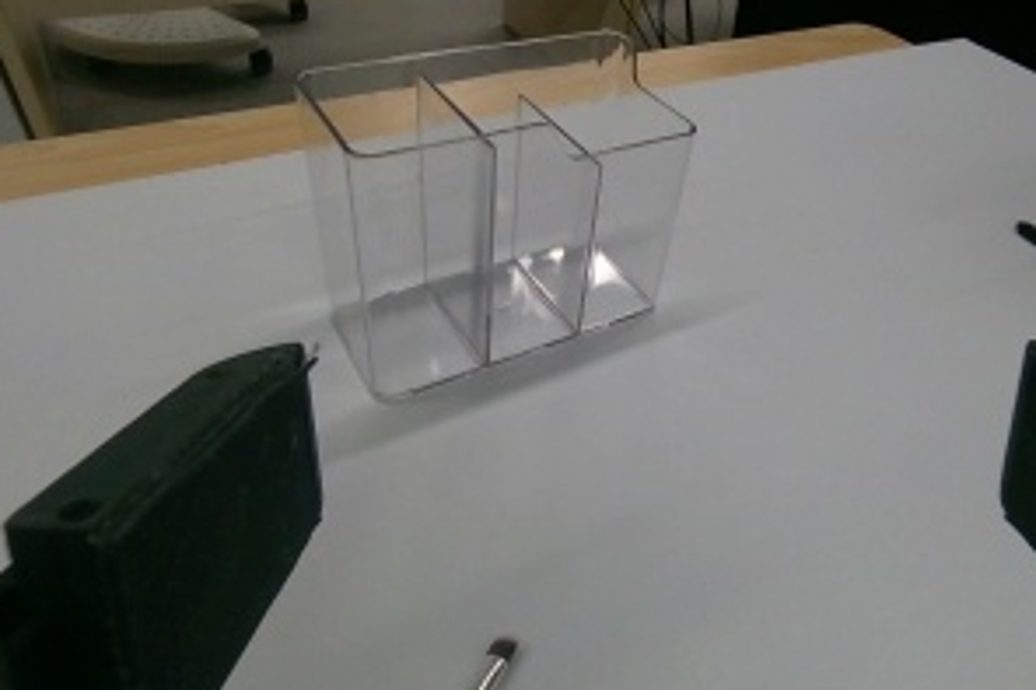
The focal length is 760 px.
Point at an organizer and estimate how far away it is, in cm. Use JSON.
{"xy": [502, 152], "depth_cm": 23.2}
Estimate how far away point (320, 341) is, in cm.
29.5
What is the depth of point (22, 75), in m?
1.19
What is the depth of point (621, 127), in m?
0.30
